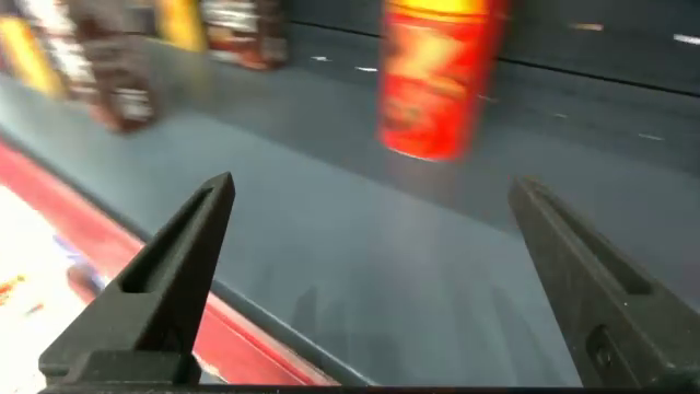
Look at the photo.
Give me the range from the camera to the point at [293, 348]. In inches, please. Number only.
7.7
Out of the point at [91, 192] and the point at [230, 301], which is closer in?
point at [230, 301]
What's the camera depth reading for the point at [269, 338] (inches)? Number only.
7.8
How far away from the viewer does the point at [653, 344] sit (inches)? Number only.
2.6
